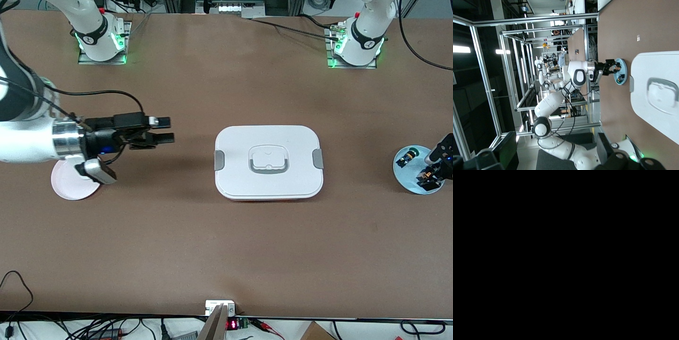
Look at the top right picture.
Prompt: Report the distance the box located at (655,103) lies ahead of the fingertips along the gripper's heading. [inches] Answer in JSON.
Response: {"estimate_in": 10.2}

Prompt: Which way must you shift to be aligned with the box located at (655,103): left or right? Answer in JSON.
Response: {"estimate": "right"}

